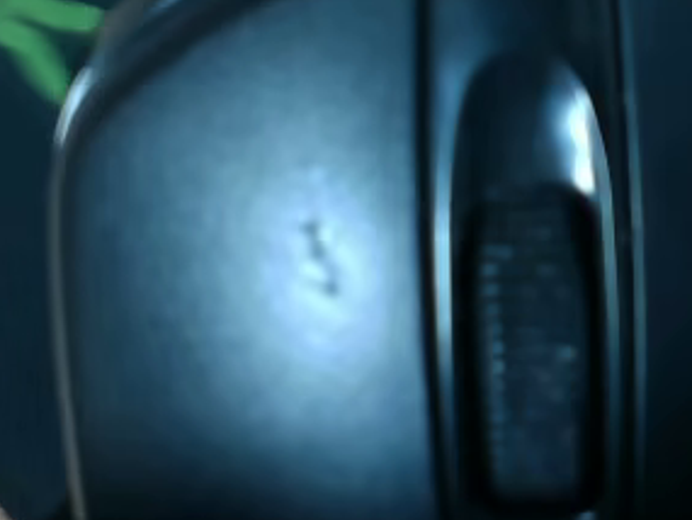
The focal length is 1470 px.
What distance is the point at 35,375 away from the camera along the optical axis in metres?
0.205

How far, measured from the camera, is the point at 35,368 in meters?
0.205

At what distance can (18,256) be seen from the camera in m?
0.202

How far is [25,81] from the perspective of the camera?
197mm

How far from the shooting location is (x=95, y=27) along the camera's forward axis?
19.5 cm
